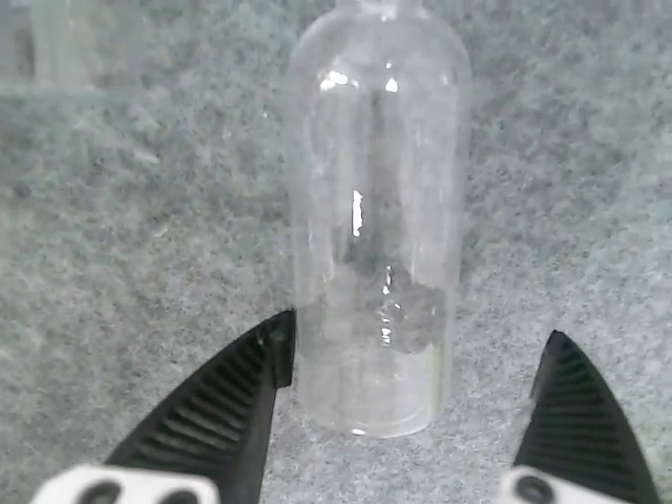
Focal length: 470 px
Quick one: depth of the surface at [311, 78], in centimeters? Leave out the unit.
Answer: 12.0
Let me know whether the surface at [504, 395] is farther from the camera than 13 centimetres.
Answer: Yes.
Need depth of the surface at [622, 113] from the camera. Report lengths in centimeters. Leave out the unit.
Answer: 13.7
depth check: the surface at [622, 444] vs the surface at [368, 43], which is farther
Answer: surface at [368, 43]
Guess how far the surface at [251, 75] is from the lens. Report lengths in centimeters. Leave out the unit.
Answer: 12.4
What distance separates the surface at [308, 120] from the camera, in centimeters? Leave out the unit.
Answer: 12.3
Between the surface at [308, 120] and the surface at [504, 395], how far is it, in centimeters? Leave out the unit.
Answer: 11.6
